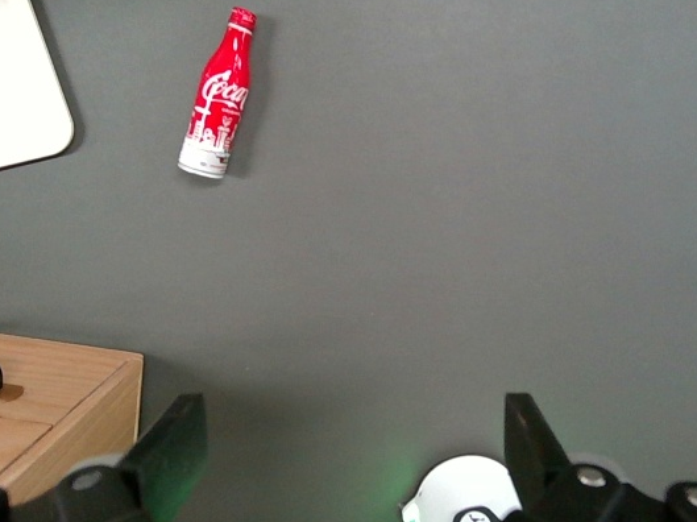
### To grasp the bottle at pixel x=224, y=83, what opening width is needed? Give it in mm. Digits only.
52

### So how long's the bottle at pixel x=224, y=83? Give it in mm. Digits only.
189

